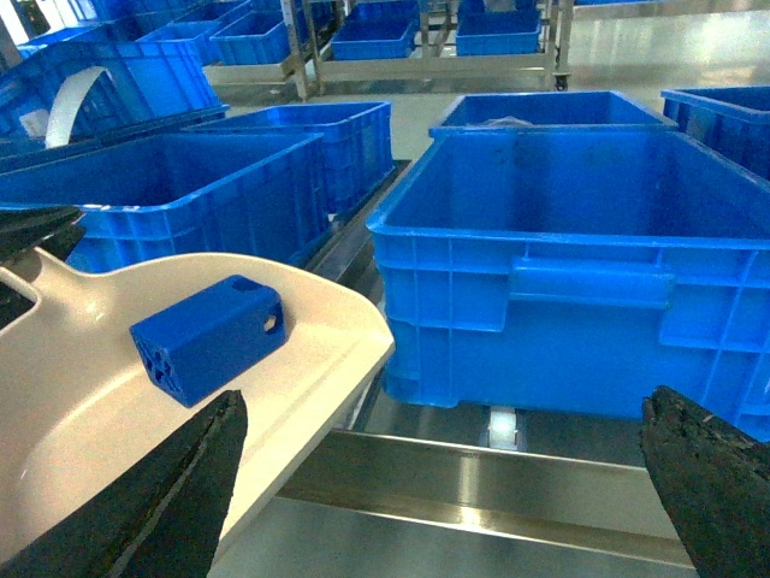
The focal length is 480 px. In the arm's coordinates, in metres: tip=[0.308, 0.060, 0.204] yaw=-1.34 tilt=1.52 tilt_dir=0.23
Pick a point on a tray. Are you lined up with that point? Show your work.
Tray: at (84, 396)
Where the gripper would land if lowered vertically: below the picture
Gap right in the picture ≈ -0.210 m
Gap up in the picture ≈ 0.138 m
Picture right, in the arm's axes = (cos(yaw), sin(yaw)) = (cos(-1.34), sin(-1.34)) = (0.229, -0.973)
Picture up, in the arm's axes = (-sin(yaw), cos(yaw)) = (0.973, 0.229)
Move = gap right * picture right + gap up * picture up = -0.210 * (0.229, -0.973) + 0.138 * (0.973, 0.229) = (0.086, 0.236) m
Goal = tip + move = (0.308, 0.060) + (0.086, 0.236) = (0.394, 0.296) m
Length of the move = sqrt(0.086^2 + 0.236^2) = 0.251 m
Lined up (within 0.02 m)? 0.251 >= 0.02, so no
